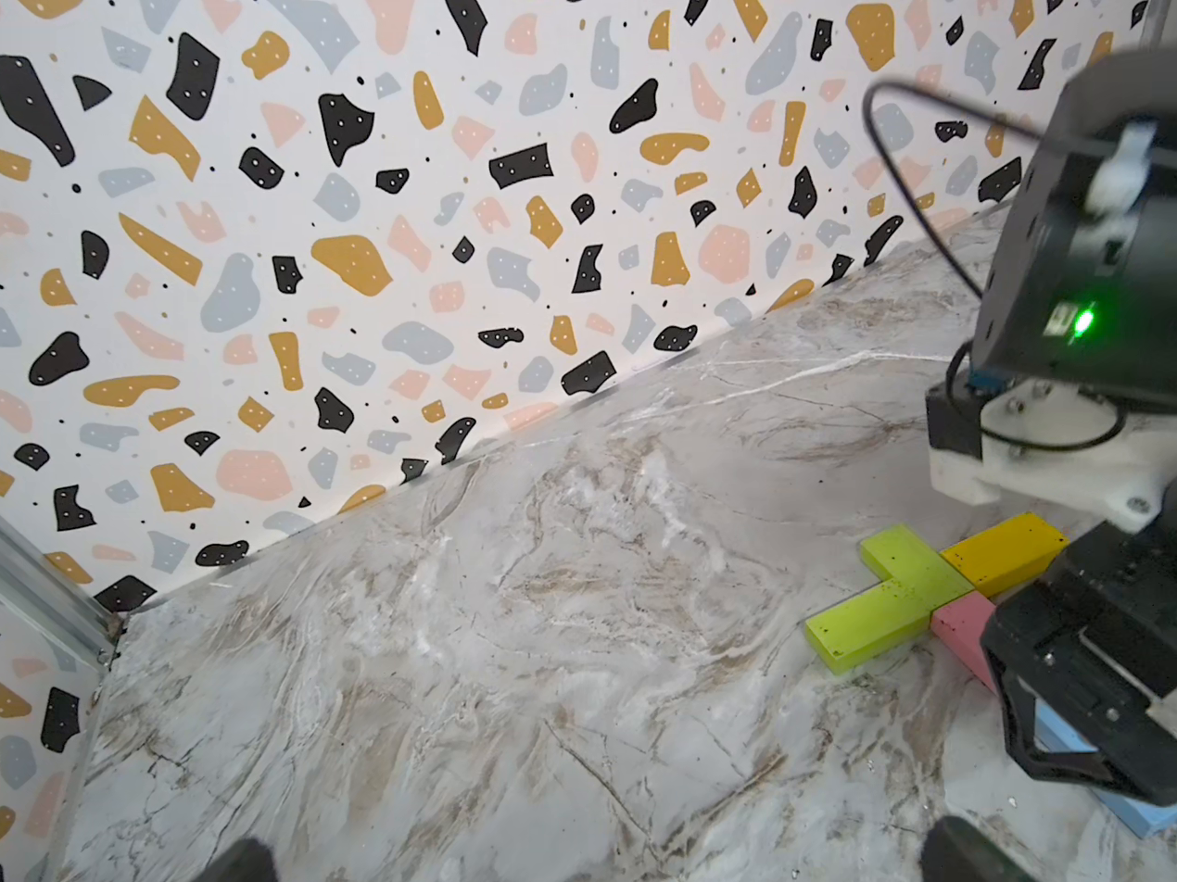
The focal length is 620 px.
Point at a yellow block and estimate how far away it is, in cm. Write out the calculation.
Location: (1006, 556)
Endpoints: (964, 575), (1058, 531)
Apparent size = √((1058 - 964)² + (575 - 531)²) = 104 px
Physical size ≈ 6.0 cm
Distance = focal length × physical size / apparent size = 620 × 6.0 / 104 = 35.8 cm
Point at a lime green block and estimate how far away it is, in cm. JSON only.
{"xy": [894, 552], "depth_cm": 37.0}
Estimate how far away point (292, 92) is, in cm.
42.3
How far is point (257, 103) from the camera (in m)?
0.420
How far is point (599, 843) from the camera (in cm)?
31.4
